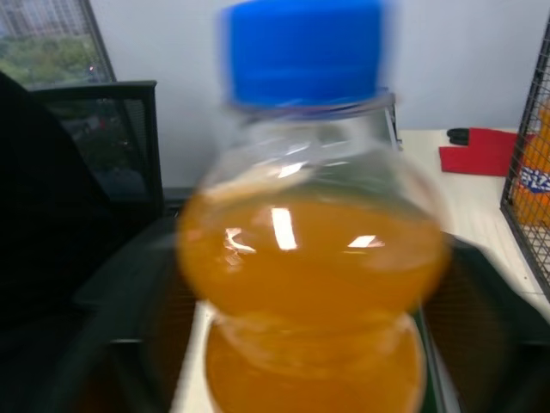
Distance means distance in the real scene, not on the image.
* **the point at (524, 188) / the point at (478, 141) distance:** 19.7 cm.
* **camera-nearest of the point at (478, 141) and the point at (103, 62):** The point at (478, 141).
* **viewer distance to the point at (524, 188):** 35.5 cm.
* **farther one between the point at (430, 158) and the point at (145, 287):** The point at (430, 158).
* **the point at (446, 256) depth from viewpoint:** 7.5 cm.
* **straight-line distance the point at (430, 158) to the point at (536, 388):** 50.1 cm.
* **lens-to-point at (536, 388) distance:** 6.0 cm.
